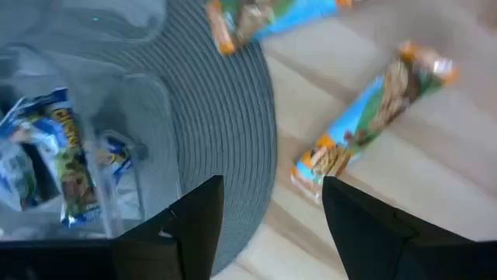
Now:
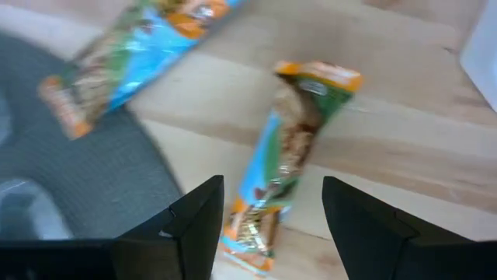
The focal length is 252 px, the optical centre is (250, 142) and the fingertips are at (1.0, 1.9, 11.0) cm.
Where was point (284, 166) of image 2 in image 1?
[376, 120]
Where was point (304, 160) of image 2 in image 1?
[392, 120]
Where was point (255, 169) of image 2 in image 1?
[351, 117]
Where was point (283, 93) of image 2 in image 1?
[395, 66]
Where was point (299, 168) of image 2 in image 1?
[385, 125]
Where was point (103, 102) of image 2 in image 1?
[252, 31]
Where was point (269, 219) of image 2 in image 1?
[342, 160]
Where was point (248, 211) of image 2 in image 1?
[332, 148]
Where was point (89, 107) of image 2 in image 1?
[241, 32]
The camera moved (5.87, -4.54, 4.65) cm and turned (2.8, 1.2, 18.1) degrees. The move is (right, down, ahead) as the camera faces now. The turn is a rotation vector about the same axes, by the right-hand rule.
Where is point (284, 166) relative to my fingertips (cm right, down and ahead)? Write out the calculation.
In image 1: (376, 120)
Lens distortion: small
Without the rotation = (376, 120) rotated by (-2.8, -1.2, -18.1) degrees = (358, 96)
Shift in x = 358 − 284 = 74 px
Pixels from centre = 358 − 250 = 108 px
Depth = (focal length × move right − pixels from centre × move ahead) ÷ shift = (252 × 5.87 − 108 × 4.65) ÷ 74 = (1479.24 − 502.2) ÷ 74 = 977.04 ÷ 74 = 13.2 cm
Right of the camera = (x − centre x) × depth ÷ focal length = (284 − 250) × 13.2 ÷ 252 = 1.8 cm
Down from the camera = (y − centre y) × depth ÷ focal length = (166 − 142) × 13.2 ÷ 252 = 1.3 cm
Offset = (right, down, depth) − fingertips = (1.8, 1.3, 13.2) − (1.0, 1.9, 11.0) = (0.8, -0.6, 2.2) cm
Is that point where the fingertips would close? no
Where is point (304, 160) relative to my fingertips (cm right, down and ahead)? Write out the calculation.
In image 1: (392, 120)
Lens distortion: small
Without the rotation = (392, 120) rotated by (-2.8, -1.2, -18.1) degrees = (373, 91)
Shift in x = 373 − 304 = 69 px
Pixels from centre = 373 − 250 = 123 px
Depth = (focal length × move right − pixels from centre × move ahead) ÷ shift = (252 × 5.87 − 123 × 4.65) ÷ 69 = (1479.24 − 571.95) ÷ 69 = 907.29 ÷ 69 = 13.1 cm
Right of the camera = (x − centre x) × depth ÷ focal length = (304 − 250) × 13.1 ÷ 252 = 2.8 cm
Down from the camera = (y − centre y) × depth ÷ focal length = (160 − 142) × 13.1 ÷ 252 = 0.9 cm
Offset = (right, down, depth) − fingertips = (2.8, 0.9, 13.1) − (1.0, 1.9, 11.0) = (1.8, -1.0, 2.1) cm
Is that point where the fingertips would close? no
